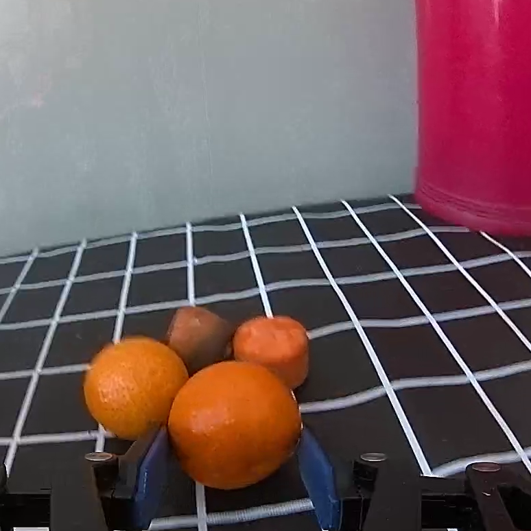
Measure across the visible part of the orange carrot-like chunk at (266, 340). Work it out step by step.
Actual size ≈ 3.2 cm
Endpoints: (238, 325), (309, 363)
Size in pixels = √((309 − 238)² + (363 − 325)²) = 81 px
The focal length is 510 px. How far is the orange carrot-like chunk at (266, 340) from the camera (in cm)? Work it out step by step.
Depth = focal length × actual size ÷ size in pixels = 510 × 3.2 ÷ 81 = 20.1 cm
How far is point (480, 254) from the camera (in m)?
0.289
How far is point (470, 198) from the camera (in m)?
0.313
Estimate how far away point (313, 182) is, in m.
0.401
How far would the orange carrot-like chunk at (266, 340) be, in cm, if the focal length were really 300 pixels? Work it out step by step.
Depth = focal length × actual size ÷ size in pixels = 300 × 3.2 ÷ 81 = 11.9 cm
